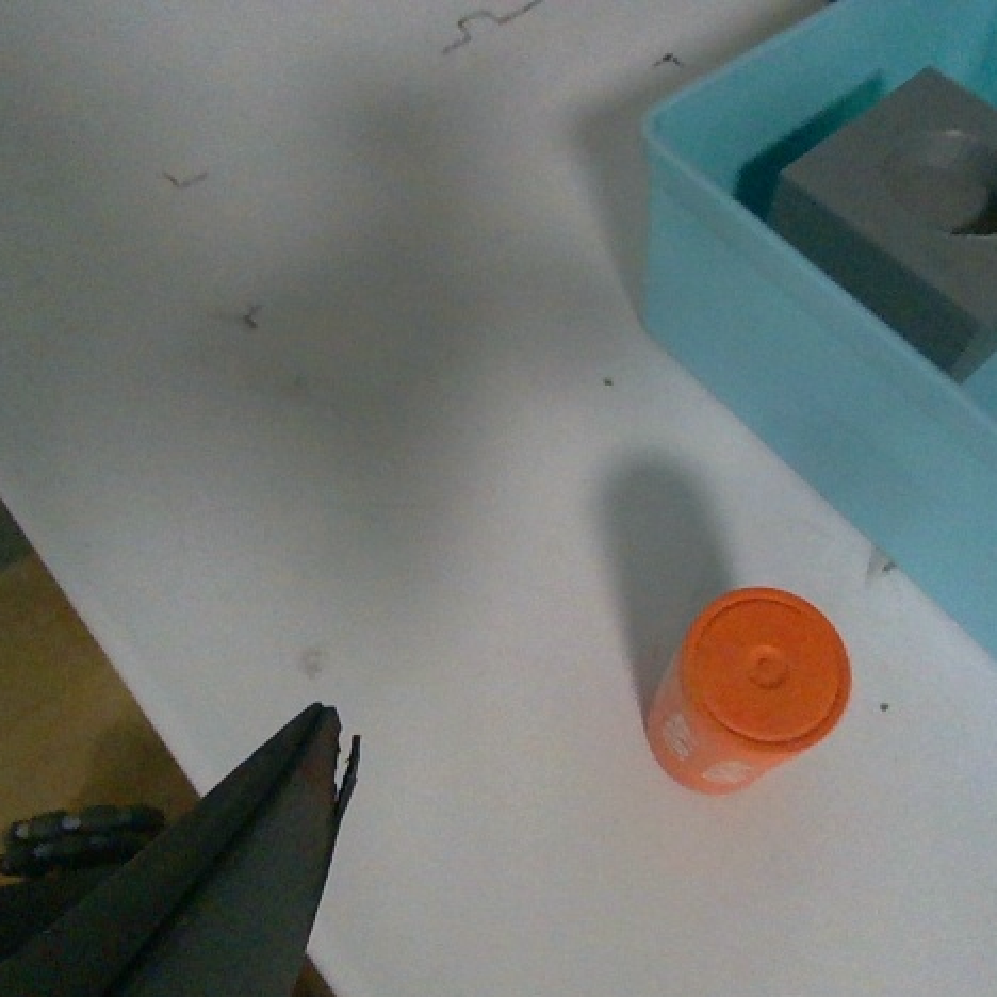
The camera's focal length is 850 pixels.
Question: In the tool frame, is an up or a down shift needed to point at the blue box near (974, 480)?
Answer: Down.

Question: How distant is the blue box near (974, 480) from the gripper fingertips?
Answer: Approximately 18.9 cm.

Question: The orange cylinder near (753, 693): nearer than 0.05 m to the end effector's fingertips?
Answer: no

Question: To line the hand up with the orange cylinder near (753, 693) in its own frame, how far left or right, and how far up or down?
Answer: 3.6 cm right, then 7.9 cm down.

